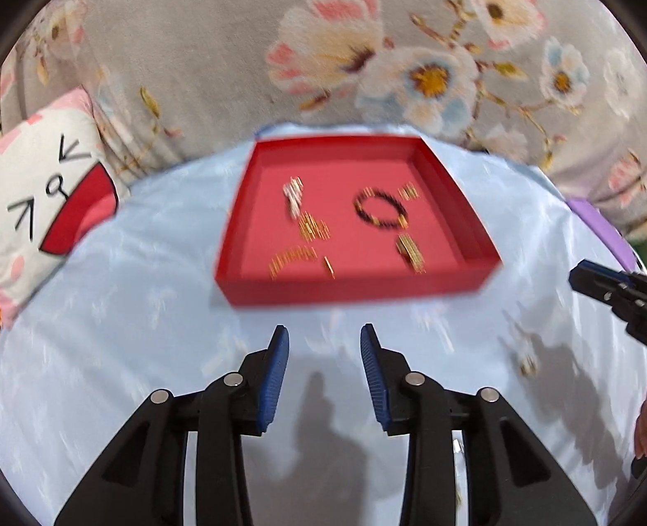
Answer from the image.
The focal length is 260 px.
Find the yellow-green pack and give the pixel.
Not in the image
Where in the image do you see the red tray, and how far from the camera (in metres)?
[352, 291], 0.198 m
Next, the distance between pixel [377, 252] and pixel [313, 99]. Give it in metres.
0.283
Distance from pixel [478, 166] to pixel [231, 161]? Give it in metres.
0.422
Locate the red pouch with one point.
Not in the image
